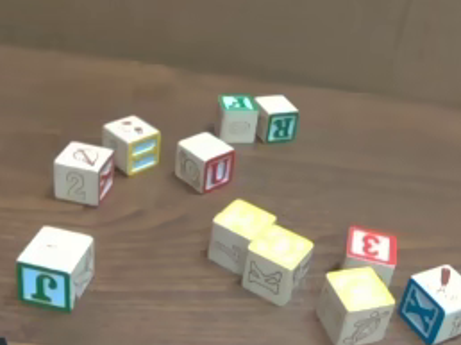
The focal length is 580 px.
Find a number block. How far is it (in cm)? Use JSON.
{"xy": [54, 261], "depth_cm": 30.0}
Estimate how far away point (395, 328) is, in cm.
33.9
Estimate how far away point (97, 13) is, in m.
0.609
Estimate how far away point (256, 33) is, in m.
0.611
